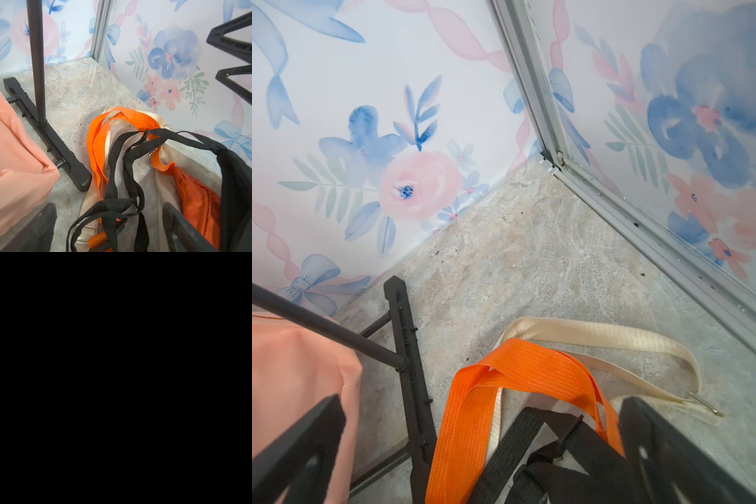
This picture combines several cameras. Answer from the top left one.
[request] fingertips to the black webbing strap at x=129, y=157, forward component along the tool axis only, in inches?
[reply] Looks like 7.8in.
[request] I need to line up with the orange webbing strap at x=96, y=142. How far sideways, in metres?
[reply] Roughly 0.029m to the left.
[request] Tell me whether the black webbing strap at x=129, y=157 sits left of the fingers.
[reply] No
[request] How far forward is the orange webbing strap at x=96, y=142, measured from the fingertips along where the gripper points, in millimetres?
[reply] 195mm forward.
